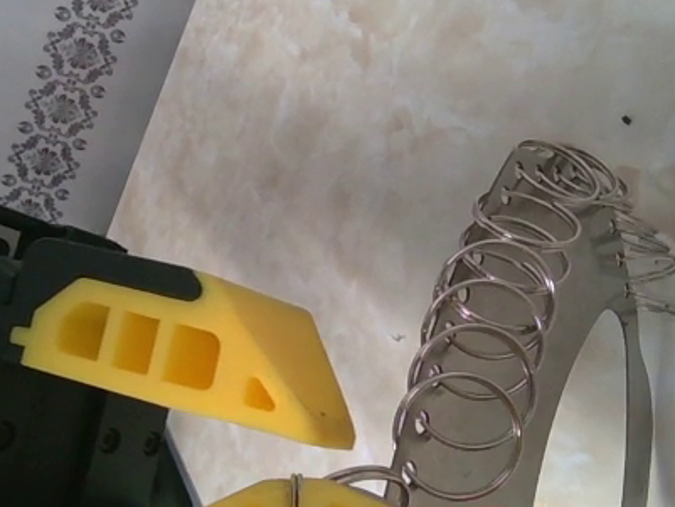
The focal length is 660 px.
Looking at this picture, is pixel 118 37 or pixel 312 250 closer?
pixel 312 250

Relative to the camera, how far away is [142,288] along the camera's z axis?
0.398 ft

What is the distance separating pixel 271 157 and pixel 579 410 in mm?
271

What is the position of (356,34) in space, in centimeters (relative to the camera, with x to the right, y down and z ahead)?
(1.0, -12.8, 39.0)

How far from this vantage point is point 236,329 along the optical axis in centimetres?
11.6

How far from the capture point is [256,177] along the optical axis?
44.7 centimetres

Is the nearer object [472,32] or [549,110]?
[549,110]

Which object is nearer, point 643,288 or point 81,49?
point 643,288

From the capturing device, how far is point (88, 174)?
0.705m

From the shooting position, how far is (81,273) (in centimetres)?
12.5

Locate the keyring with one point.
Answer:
(638, 426)

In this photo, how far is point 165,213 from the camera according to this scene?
56.3 cm

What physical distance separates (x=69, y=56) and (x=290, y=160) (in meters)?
0.358

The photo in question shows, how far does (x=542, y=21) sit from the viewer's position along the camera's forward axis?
11.07 inches

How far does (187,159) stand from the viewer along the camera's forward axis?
1.809 ft

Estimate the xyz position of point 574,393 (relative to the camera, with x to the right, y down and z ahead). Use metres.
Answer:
(0.081, 0.048, 0.232)

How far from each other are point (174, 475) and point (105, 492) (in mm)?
298

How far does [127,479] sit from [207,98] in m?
0.421
